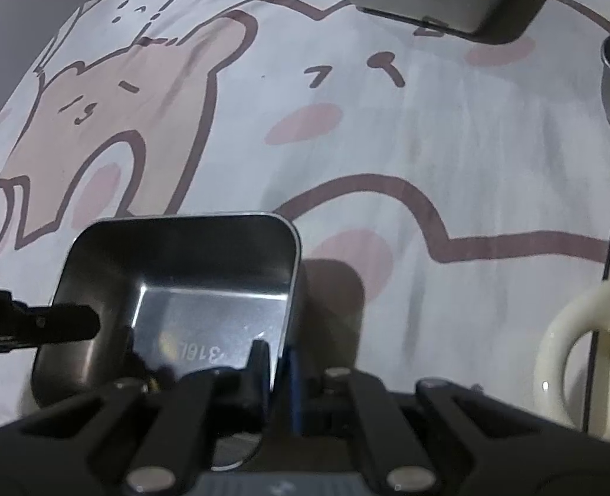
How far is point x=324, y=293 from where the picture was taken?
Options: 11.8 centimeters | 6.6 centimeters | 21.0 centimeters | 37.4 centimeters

21.0 centimeters

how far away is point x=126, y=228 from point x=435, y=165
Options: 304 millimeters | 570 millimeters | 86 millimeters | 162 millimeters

162 millimeters

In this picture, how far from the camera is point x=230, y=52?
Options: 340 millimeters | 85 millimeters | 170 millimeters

340 millimeters

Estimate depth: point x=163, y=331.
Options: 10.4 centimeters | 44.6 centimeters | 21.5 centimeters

21.5 centimeters

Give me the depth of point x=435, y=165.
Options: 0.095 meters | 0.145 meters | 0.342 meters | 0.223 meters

0.223 meters

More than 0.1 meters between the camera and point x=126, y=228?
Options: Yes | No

Yes

